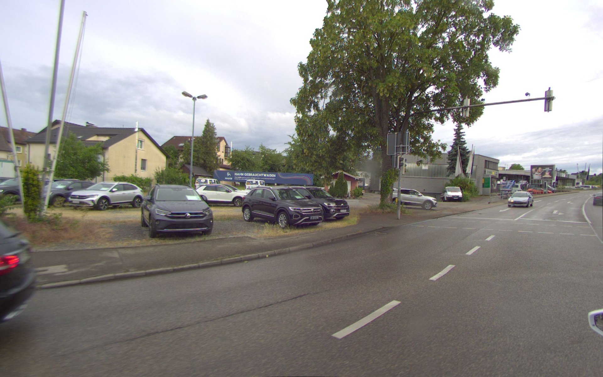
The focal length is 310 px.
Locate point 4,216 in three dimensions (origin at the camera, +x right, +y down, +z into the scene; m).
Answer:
(-2.99, 0.25, 3.09)

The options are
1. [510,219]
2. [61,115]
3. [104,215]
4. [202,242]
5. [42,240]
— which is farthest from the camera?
[510,219]

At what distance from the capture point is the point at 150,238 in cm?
832

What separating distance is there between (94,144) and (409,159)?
4785 centimetres

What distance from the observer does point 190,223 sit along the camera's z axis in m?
9.05

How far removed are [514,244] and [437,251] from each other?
10.1ft

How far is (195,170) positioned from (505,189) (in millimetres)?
46996

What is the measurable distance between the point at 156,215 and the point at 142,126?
130 ft

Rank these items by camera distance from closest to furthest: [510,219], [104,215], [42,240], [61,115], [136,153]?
[42,240] → [61,115] → [104,215] → [510,219] → [136,153]

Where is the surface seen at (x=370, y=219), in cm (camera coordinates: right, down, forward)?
(318, 131, 1477)

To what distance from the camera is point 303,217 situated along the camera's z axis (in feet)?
38.6

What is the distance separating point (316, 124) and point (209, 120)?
4689 centimetres

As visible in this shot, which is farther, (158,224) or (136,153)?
(136,153)

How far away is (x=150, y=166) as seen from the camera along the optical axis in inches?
1790

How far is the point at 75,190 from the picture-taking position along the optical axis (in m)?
16.1

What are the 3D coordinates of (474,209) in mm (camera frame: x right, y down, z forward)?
(13432, 1387, 24397)

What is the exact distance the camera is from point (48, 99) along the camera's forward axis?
27.5 feet

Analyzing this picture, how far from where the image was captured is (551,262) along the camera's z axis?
6.96m

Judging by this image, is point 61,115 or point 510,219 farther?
point 510,219

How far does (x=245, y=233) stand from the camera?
9.84 metres

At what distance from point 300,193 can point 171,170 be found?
129ft

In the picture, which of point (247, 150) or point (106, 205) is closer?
point (106, 205)

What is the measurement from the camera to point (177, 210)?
8623mm
